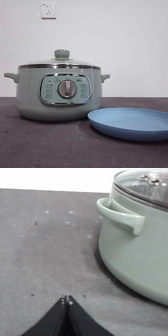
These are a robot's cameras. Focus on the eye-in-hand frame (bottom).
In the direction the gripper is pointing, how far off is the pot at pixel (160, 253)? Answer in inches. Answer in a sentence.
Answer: In the gripper's forward direction, the gap from the tips to the pot at pixel (160, 253) measures 5.1 inches.
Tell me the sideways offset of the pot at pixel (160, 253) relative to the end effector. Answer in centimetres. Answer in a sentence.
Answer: I need to move sideways to line up with the pot at pixel (160, 253), and the move is 11.0 centimetres right.
